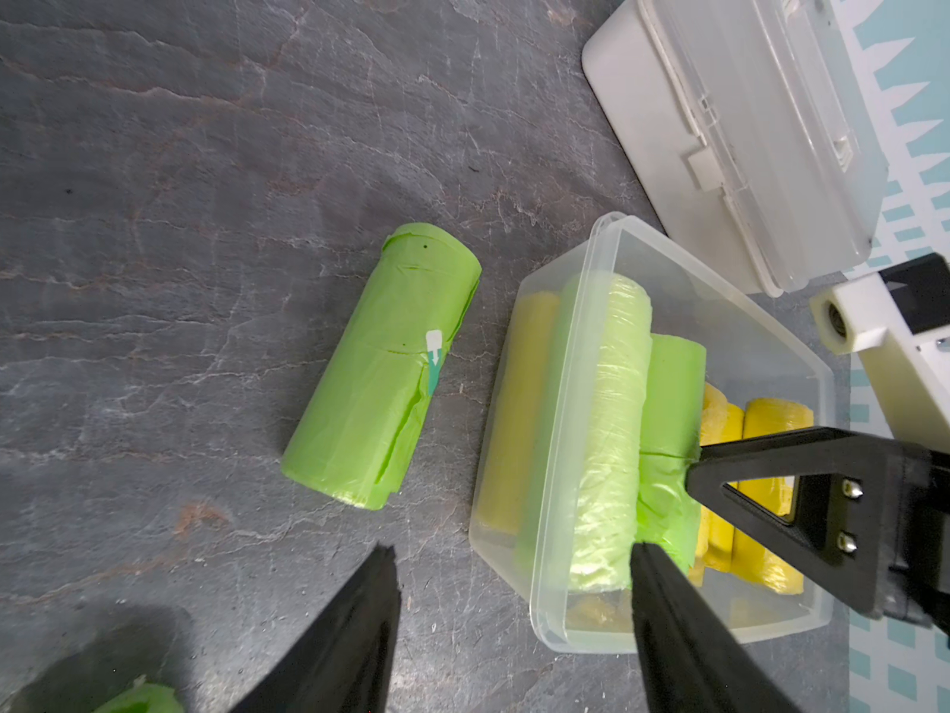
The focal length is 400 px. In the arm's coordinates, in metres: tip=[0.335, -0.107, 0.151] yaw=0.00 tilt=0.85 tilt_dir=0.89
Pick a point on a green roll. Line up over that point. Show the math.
Green roll: pixel (347, 456)
Spot straight below the gripper: (382, 501)
Error right in the image ≈ -0.016 m
Error up in the image ≈ 0.019 m
Image right, in the arm's axes = (cos(yaw), sin(yaw)) = (cos(0.00), sin(0.00)) = (1.000, 0.000)
Image up, in the arm's axes = (-sin(yaw), cos(yaw)) = (0.000, 1.000)
Move = error right * image right + error up * image up = -0.016 * (1.000, 0.000) + 0.019 * (0.000, 1.000) = (-0.016, 0.019) m
Target = tip + move = (0.335, -0.107) + (-0.016, 0.019) = (0.319, -0.088) m
Distance to move = sqrt((-0.016)^2 + 0.019^2) = 0.025 m
Lined up before moving (within 0.02 m)? 0.025 >= 0.02, so no
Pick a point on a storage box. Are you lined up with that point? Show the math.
Storage box: pixel (724, 82)
Spot straight below the gripper: (382, 501)
Error right in the image ≈ 0.207 m
Error up in the image ≈ 0.247 m
Image right, in the arm's axes = (cos(yaw), sin(yaw)) = (cos(0.00), sin(0.00)) = (1.000, 0.000)
Image up, in the arm's axes = (-sin(yaw), cos(yaw)) = (0.000, 1.000)
Move = error right * image right + error up * image up = 0.207 * (1.000, 0.000) + 0.247 * (0.000, 1.000) = (0.207, 0.247) m
Target = tip + move = (0.335, -0.107) + (0.207, 0.247) = (0.542, 0.140) m
Distance to move = sqrt(0.207^2 + 0.247^2) = 0.322 m
Lined up (within 0.02 m)? 0.322 >= 0.02, so no
